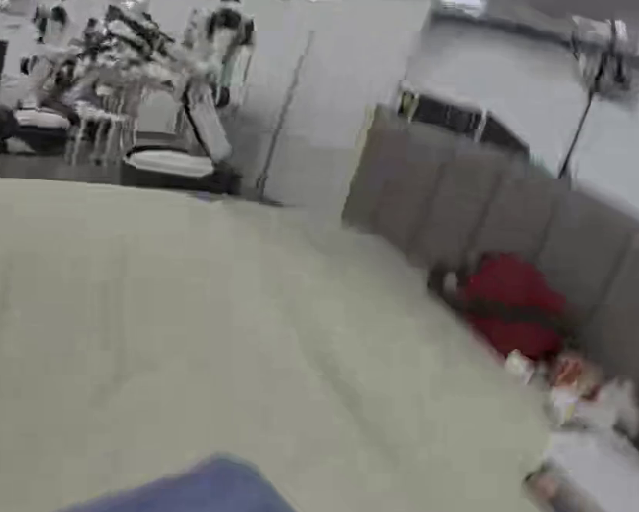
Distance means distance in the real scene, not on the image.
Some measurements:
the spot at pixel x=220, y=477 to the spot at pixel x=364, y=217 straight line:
1066 mm
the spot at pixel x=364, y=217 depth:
1267 mm
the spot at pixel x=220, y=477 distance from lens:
249 mm
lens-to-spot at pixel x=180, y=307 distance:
480 mm
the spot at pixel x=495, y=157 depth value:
962 mm
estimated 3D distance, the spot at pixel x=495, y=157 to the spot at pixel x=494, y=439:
707 mm
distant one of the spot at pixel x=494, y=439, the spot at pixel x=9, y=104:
the spot at pixel x=9, y=104
